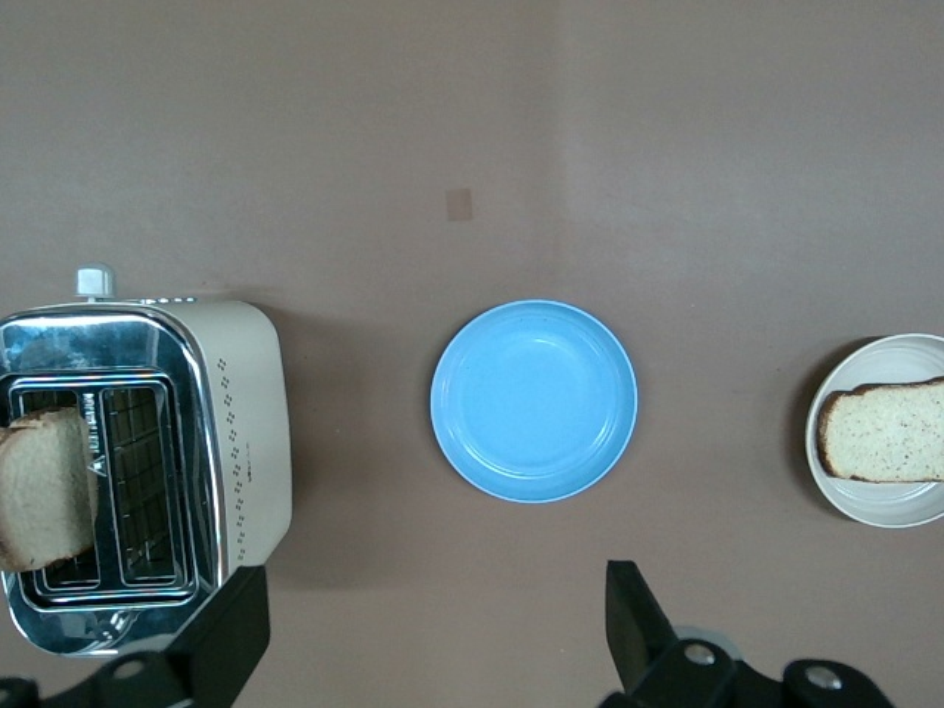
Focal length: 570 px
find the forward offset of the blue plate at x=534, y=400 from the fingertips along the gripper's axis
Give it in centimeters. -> 39.6 cm.
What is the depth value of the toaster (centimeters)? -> 40.7 cm.
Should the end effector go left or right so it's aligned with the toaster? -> Left.
